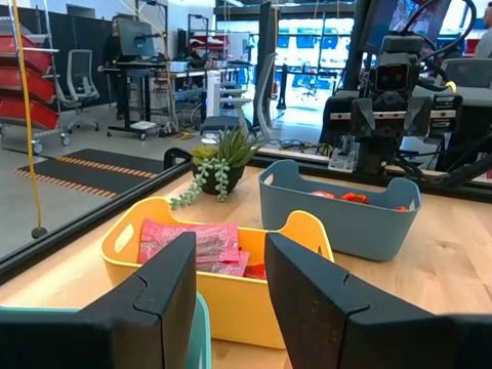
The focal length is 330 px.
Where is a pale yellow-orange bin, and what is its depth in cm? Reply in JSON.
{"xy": [243, 321], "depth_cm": 27.0}
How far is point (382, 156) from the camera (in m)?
0.655
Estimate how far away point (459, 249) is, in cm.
43.8
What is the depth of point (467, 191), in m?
0.615
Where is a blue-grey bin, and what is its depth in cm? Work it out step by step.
Location: (366, 229)
Edges: (260, 198), (412, 223)
Apparent size = √((412 - 260)² + (223 - 198)²) = 154 px
True size ≈ 18.2 cm
Distance = focal length × true size / apparent size = 330 × 18.2 / 154 = 39.0 cm
